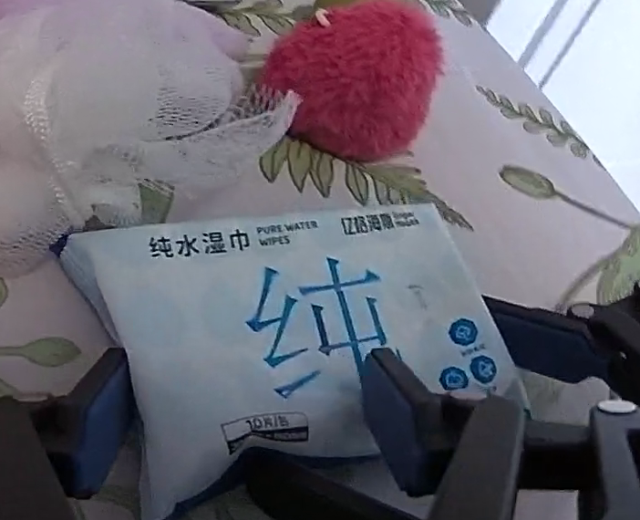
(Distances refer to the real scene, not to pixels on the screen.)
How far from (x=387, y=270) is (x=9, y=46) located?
0.113 m

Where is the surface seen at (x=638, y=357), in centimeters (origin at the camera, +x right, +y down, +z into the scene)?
(8.7, 2.7, 16.9)

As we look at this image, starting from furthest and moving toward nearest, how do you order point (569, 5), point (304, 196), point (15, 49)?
point (569, 5)
point (304, 196)
point (15, 49)

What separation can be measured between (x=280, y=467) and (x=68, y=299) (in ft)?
0.240

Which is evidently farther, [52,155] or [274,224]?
[274,224]

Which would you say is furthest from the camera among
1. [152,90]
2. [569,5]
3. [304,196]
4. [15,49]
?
[569,5]

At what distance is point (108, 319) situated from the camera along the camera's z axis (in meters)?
0.158

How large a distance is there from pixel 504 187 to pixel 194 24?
0.453ft

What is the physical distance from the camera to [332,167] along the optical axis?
0.241 m

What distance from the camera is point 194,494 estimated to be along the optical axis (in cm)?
14.8

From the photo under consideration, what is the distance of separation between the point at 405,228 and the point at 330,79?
0.058m

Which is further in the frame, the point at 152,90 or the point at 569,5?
the point at 569,5

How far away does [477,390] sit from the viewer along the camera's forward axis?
0.583 ft

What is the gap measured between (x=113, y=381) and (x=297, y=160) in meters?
0.127

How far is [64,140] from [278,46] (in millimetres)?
102

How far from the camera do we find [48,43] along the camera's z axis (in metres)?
0.141

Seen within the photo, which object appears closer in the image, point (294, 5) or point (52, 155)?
point (52, 155)

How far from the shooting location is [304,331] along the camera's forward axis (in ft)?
0.551

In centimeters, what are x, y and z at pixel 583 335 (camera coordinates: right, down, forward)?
(7.5, 2.2, 18.2)

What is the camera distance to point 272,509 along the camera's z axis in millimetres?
152

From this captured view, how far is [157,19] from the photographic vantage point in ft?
0.666

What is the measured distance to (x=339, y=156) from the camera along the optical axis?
24.2cm

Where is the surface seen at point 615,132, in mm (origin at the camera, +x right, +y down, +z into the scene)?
(486, -197, 1024)
